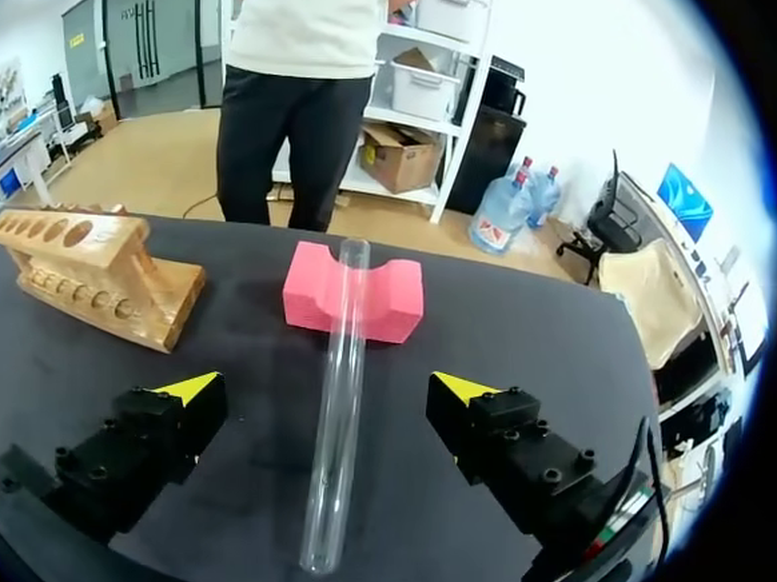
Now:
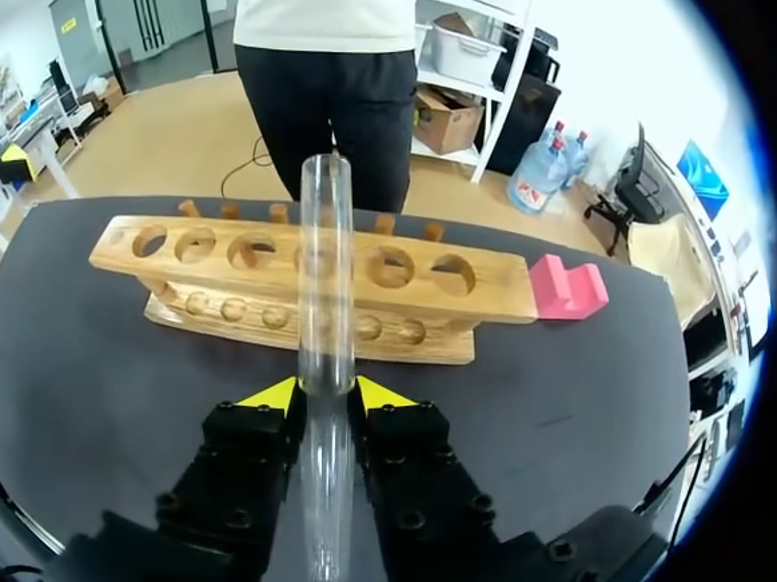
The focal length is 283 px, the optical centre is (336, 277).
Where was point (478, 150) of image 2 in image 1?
[438, 188]
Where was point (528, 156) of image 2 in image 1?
[489, 192]
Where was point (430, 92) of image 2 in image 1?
[387, 130]
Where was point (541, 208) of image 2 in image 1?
[505, 247]
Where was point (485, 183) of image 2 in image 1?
[445, 223]
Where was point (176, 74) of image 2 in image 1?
[168, 105]
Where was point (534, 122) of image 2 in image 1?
[499, 158]
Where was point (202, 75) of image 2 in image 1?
[190, 109]
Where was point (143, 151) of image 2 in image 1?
[123, 177]
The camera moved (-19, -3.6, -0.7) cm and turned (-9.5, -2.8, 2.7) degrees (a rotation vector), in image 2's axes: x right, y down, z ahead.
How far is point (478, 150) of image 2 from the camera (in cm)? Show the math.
Same point in image 1: (438, 188)
Lens distortion: too large to triangulate
Estimated depth ≈ 136.8 cm
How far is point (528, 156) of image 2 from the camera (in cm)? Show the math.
Same point in image 1: (489, 192)
Lens distortion: too large to triangulate
Estimated depth ≈ 114.5 cm
